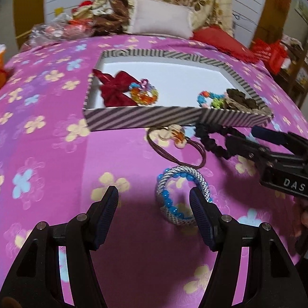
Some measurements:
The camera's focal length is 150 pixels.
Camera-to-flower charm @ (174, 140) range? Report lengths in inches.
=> 7.2
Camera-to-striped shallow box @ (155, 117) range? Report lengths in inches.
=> 6.9
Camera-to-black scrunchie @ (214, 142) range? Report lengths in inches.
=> 7.0
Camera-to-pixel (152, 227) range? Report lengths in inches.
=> 5.0
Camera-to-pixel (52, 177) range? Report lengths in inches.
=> 5.4
